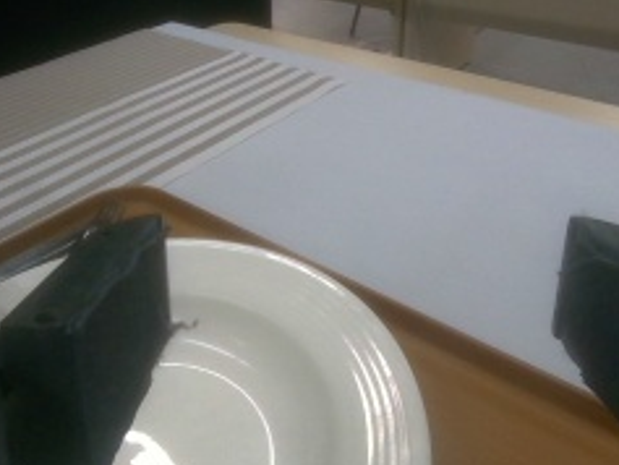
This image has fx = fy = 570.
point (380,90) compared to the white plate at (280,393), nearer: the white plate at (280,393)
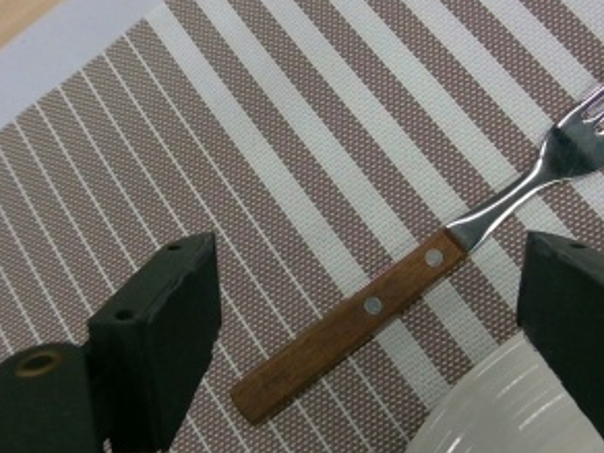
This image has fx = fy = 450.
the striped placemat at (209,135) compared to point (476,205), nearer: point (476,205)
